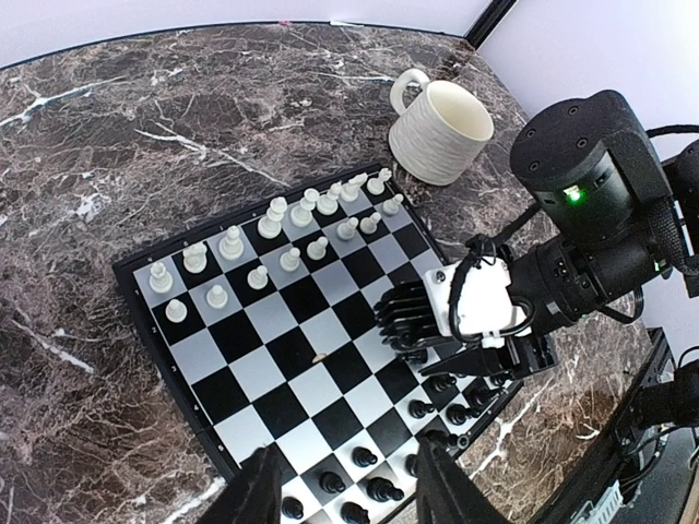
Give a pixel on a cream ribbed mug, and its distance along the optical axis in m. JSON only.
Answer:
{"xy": [441, 132], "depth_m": 0.358}

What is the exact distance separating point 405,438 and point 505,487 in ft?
0.471

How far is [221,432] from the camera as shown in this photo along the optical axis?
236 mm

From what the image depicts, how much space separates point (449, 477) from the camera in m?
0.072

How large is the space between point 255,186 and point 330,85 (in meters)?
0.191

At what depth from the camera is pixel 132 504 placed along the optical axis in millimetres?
203

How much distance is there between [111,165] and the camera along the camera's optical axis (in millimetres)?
297

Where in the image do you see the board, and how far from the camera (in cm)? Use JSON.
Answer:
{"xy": [273, 360], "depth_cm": 27.0}

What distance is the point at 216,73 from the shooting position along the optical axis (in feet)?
1.256

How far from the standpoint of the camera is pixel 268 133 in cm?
37.2

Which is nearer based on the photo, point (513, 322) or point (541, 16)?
point (513, 322)

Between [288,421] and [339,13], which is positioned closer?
[288,421]

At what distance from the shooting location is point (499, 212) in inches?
17.96

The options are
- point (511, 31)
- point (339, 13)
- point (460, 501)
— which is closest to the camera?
point (460, 501)

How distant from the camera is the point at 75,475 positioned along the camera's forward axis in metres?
0.195

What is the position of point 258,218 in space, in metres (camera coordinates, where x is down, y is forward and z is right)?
(-0.038, 0.310, -0.069)

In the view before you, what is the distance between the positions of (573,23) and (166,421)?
856 mm

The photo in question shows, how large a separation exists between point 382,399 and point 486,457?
0.455 feet

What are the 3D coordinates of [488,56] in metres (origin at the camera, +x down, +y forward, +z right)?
(-0.463, 0.706, 0.333)
